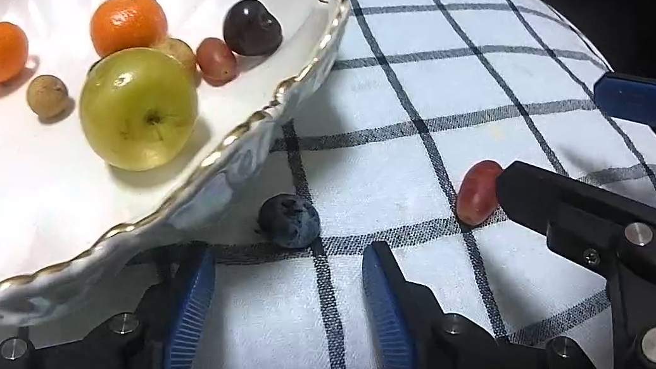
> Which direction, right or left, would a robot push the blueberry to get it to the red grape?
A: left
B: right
B
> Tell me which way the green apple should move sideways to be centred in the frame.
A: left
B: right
B
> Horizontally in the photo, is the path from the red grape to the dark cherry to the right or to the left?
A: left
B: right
A
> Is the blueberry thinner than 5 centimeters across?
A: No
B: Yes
B
